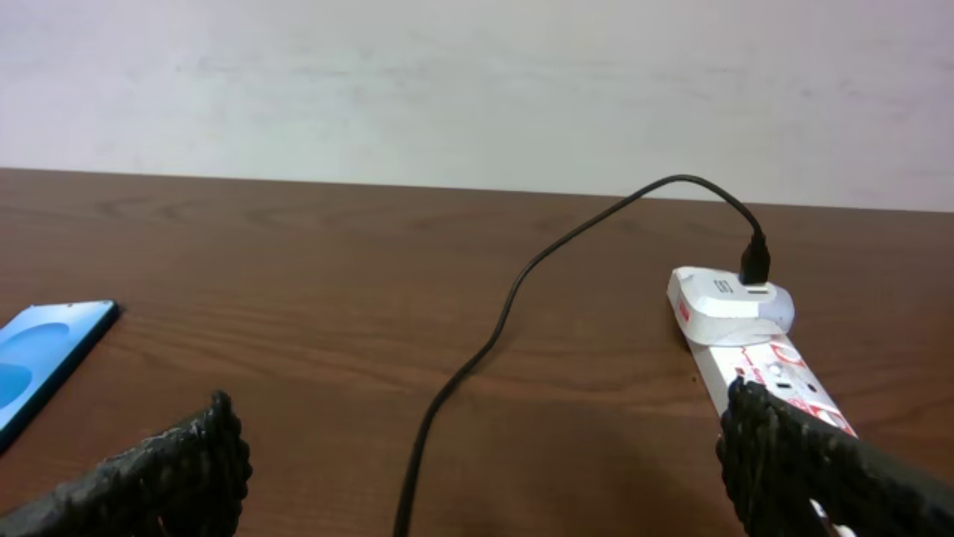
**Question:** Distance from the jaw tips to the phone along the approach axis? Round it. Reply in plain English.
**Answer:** About 9 in, forward only.

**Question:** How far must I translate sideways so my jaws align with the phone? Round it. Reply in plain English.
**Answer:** For the phone: 13 in left.

